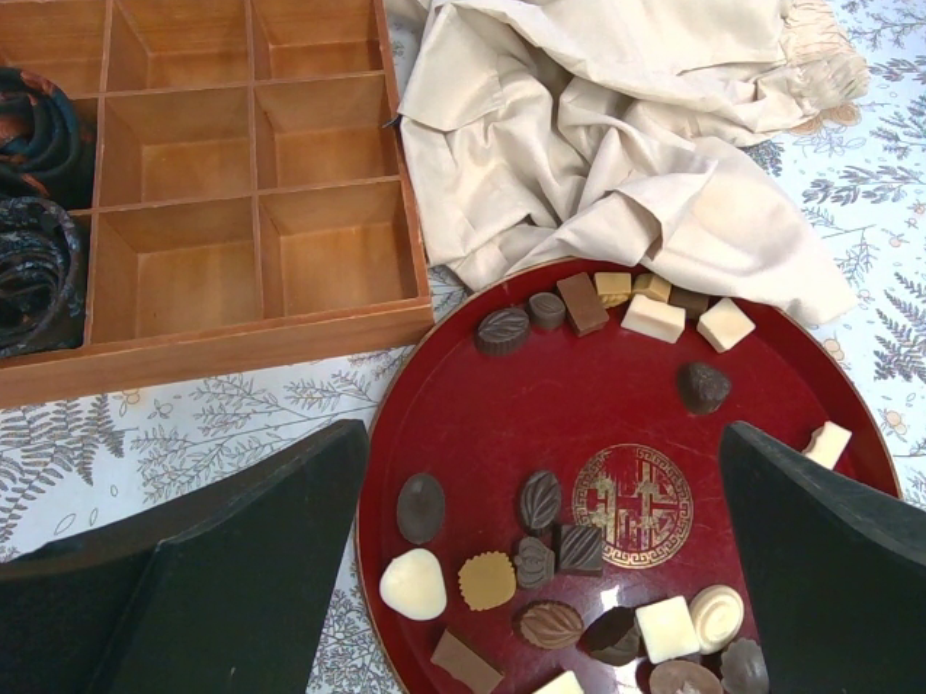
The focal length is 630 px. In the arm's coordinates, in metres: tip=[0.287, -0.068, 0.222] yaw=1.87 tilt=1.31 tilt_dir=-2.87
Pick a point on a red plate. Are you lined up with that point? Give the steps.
Red plate: at (569, 409)
Going straight down, the gripper lands at: (509, 547)
Offset right in the picture ~ 0.032 m
Offset up in the picture ~ 0.079 m
Picture right, in the arm's axes = (cos(yaw), sin(yaw)) = (cos(1.87), sin(1.87)) = (-0.295, 0.956)
Picture up, in the arm's axes = (-sin(yaw), cos(yaw)) = (-0.956, -0.295)
Move = offset right * picture right + offset up * picture up = 0.032 * (-0.295, 0.956) + 0.079 * (-0.956, -0.295) = (-0.085, 0.007) m
Goal = tip + move = (0.287, -0.068) + (-0.085, 0.007) = (0.202, -0.061) m
Distance to move = sqrt((-0.085)**2 + 0.007**2) = 0.085 m
Lined up (within 0.02 m)? 0.085 >= 0.02, so no
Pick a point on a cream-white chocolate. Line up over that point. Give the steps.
Cream-white chocolate: at (718, 610)
Going straight down, the gripper lands at: (509, 547)
Offset right in the picture ~ 0.110 m
Offset up in the picture ~ -0.032 m
Picture right, in the arm's axes = (cos(yaw), sin(yaw)) = (cos(1.87), sin(1.87)) = (-0.295, 0.956)
Picture up, in the arm's axes = (-sin(yaw), cos(yaw)) = (-0.956, -0.295)
Move = offset right * picture right + offset up * picture up = 0.110 * (-0.295, 0.956) + (-0.032) * (-0.956, -0.295) = (-0.002, 0.115) m
Goal = tip + move = (0.287, -0.068) + (-0.002, 0.115) = (0.285, 0.047) m
Distance to move = sqrt((-0.002)**2 + 0.115**2) = 0.115 m
Lined up already (within 0.02 m)? 0.115 >= 0.02, so no
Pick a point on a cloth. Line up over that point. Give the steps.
Cloth: at (7, 243)
Going straight down, the gripper lands at: (509, 547)
Offset right in the picture ~ -0.272 m
Offset up in the picture ~ 0.142 m
Picture right, in the arm's axes = (cos(yaw), sin(yaw)) = (cos(1.87), sin(1.87)) = (-0.295, 0.956)
Picture up, in the arm's axes = (-sin(yaw), cos(yaw)) = (-0.956, -0.295)
Move = offset right * picture right + offset up * picture up = -0.272 * (-0.295, 0.956) + 0.142 * (-0.956, -0.295) = (-0.056, -0.302) m
Goal = tip + move = (0.287, -0.068) + (-0.056, -0.302) = (0.231, -0.370) m
Distance to move = sqrt((-0.056)**2 + (-0.302)**2) = 0.307 m
Lined up already (within 0.02 m)? 0.307 >= 0.02, so no
